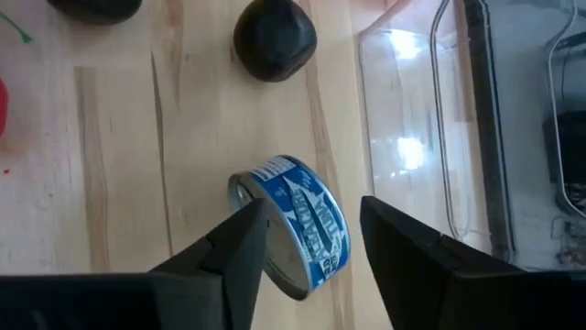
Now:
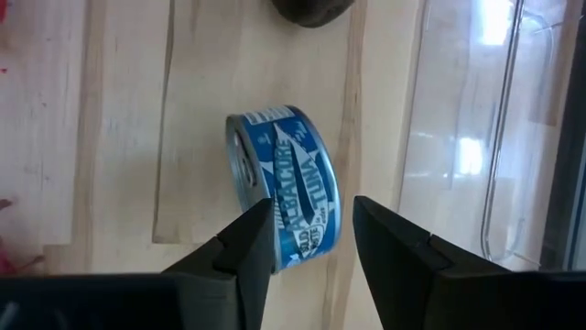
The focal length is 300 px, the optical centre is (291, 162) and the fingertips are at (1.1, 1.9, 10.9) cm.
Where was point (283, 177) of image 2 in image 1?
[304, 220]
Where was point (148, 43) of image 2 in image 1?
[140, 119]
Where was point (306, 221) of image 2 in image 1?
[327, 251]
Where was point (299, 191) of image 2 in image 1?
[318, 228]
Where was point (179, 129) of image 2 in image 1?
[181, 191]
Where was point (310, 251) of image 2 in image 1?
[331, 273]
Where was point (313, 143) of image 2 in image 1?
[318, 186]
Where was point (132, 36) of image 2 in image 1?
[124, 115]
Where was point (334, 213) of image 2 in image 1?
[345, 238]
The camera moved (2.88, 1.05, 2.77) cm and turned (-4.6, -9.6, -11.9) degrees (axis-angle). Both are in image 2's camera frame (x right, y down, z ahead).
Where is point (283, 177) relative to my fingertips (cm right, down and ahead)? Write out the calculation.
Same point in image 1: (304, 220)
Lens distortion: small
Corrected for the turn = (304, 220) rotated by (4.6, 9.6, 11.9) degrees = (344, 203)
Disparity in x = 344 - 283 = 61 px
Pixels from centre = 344 - 291 = 53 px
Depth = (focal length · move right - pixels from centre · move ahead) / disparity = (300 · 2.88 - 53 · 2.77) / 61 = (864 - 146.81) / 61 = 717.19 / 61 = 11.8 cm
Right of the camera = (x - centre x) · depth / focal length = (283 - 291) · 11.8 / 300 = -0.3 cm
Down from the camera = (y - centre y) · depth / focal length = (177 - 162) · 11.8 / 300 = 0.6 cm
From the fingertips = (right, down, depth) - fingertips = (-0.3, 0.6, 11.8) - (1.1, 1.9, 10.9) = (-1.4, -1.3, 0.9) cm
Would closing now pinch that exact spot? maybe
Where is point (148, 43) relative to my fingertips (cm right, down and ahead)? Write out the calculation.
Same point in image 1: (140, 119)
Lens distortion: small
Corrected for the turn = (140, 119) rotated by (4.6, 9.6, 11.9) degrees = (210, 74)
Disparity in x = 210 - 148 = 62 px
Pixels from centre = 210 - 291 = -81 px
Depth = (focal length · move right - pixels from centre · move ahead) / disparity = (300 · 2.88 - (-81) · 2.77) / 62 = (864 - (-224.37)) / 62 = 1088.37 / 62 = 17.6 cm
Right of the camera ≈ -8.5 cm
Down from the camera ≈ -7.1 cm
From the fingertips = (right, down, depth) - fingertips = (-8.5, -7.1, 17.6) - (1.1, 1.9, 10.9) = (-9.6, -9.0, 6.7) cm
Would closing now pinch that exact spot? no
